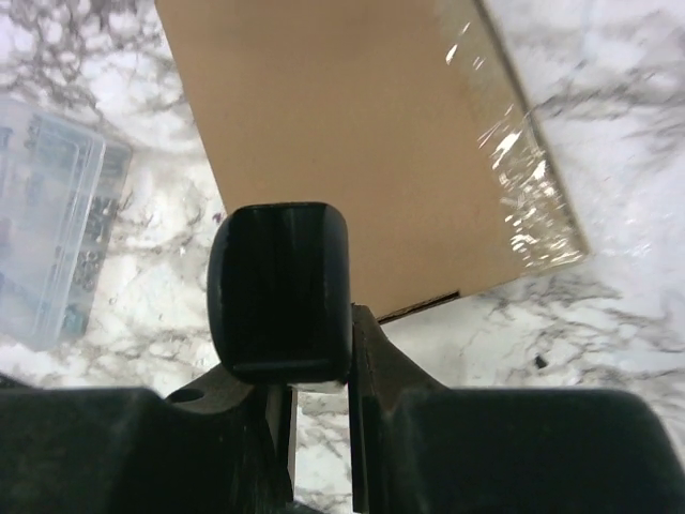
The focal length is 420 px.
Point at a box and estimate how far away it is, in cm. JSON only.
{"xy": [379, 109], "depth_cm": 23.2}
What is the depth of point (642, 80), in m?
0.242
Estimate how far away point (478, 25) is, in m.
0.212
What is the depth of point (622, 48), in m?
0.245
